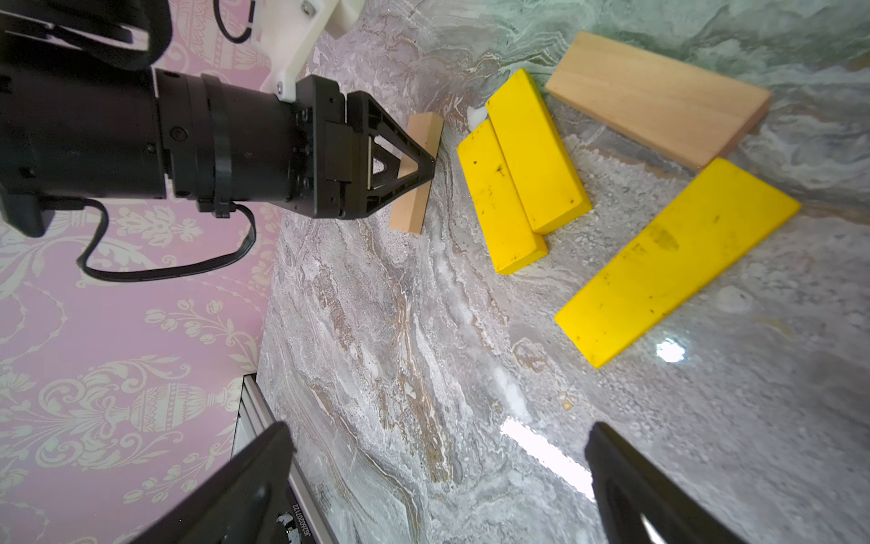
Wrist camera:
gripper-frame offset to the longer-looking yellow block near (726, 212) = right: 4.3 in, up: 2.1 in and forward: 1.9 in
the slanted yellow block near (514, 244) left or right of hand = right
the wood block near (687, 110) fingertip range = 6.1 in
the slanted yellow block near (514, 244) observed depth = 7.0 in
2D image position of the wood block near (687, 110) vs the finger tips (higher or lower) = higher
